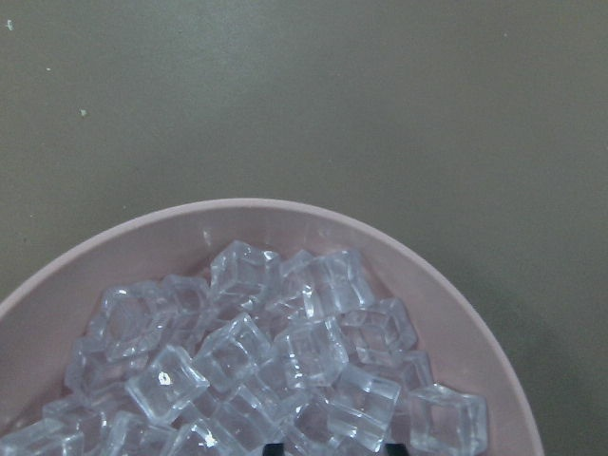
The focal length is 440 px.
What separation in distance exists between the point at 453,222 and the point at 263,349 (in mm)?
162

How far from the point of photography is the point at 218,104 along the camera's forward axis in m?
0.274

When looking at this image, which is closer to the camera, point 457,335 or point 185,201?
point 457,335

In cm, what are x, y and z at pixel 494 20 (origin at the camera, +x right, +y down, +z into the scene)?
(14.9, -16.5, 34.5)

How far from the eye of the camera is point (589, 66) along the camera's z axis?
353 millimetres

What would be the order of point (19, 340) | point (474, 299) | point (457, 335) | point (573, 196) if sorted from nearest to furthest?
point (19, 340) < point (457, 335) < point (474, 299) < point (573, 196)

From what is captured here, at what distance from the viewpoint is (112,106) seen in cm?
25.9

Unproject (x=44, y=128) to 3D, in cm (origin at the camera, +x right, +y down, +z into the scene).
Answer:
(-14.6, -5.7, 24.7)

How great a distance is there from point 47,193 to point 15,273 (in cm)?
4.5

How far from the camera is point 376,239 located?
0.167 metres

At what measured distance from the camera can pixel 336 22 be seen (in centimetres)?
31.2

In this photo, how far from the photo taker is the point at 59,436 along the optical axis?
15.8 cm

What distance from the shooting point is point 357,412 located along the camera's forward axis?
0.177m

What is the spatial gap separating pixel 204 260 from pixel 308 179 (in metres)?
0.109

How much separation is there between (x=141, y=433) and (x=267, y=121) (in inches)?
7.35

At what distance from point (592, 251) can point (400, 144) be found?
0.152 m

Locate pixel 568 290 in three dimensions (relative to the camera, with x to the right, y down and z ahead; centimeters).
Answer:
(17.4, 3.9, 29.0)

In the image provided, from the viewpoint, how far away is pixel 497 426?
0.169 m

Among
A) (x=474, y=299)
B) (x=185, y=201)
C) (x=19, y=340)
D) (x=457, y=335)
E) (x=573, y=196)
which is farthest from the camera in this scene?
(x=573, y=196)

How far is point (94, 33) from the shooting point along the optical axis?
270 millimetres

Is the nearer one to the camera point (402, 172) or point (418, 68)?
point (402, 172)

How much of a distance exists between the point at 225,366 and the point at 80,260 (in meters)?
0.072

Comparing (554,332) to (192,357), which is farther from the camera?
(554,332)
